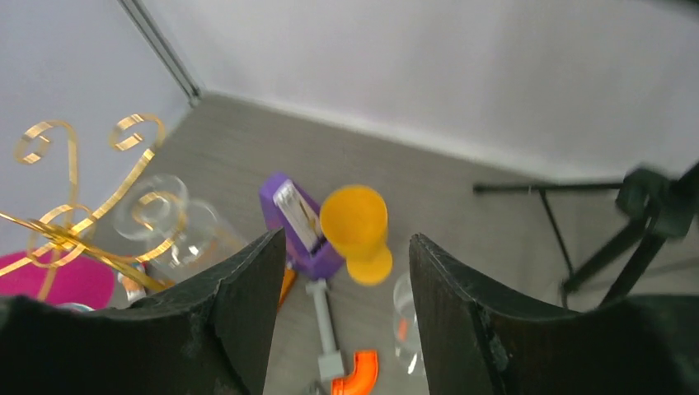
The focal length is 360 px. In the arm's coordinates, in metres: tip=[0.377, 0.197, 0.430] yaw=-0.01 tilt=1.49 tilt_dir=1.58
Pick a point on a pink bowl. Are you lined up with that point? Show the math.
Pink bowl: pixel (83, 283)
Spot straight below the gripper: (397, 380)
Gap right in the image ~ -0.328 m
Gap up in the image ~ 0.072 m
Image right, in the arm's axes = (cos(yaw), sin(yaw)) = (cos(-0.01), sin(-0.01)) = (1.000, -0.010)
Image up, in the arm's axes = (-sin(yaw), cos(yaw)) = (0.010, 1.000)
Move = gap right * image right + gap up * image up = -0.328 * (1.000, -0.010) + 0.072 * (0.010, 1.000) = (-0.327, 0.075) m
Target = tip + move = (0.377, 0.197) + (-0.327, 0.075) = (0.050, 0.272) m
Length of the move = sqrt((-0.327)**2 + 0.075**2) = 0.335 m
Lined up (within 0.02 m)? 0.335 >= 0.02, so no
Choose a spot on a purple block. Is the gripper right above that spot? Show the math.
Purple block: pixel (316, 261)
Spot straight below the gripper: (397, 380)
Gap right in the image ~ -0.105 m
Gap up in the image ~ 0.151 m
Image right, in the arm's axes = (cos(yaw), sin(yaw)) = (cos(-0.01), sin(-0.01)) = (1.000, -0.010)
Image up, in the arm's axes = (-sin(yaw), cos(yaw)) = (0.010, 1.000)
Move = gap right * image right + gap up * image up = -0.105 * (1.000, -0.010) + 0.151 * (0.010, 1.000) = (-0.103, 0.152) m
Target = tip + move = (0.377, 0.197) + (-0.103, 0.152) = (0.274, 0.349) m
Length of the move = sqrt((-0.103)**2 + 0.152**2) = 0.184 m
Lined up (within 0.02 m)? 0.184 >= 0.02, so no
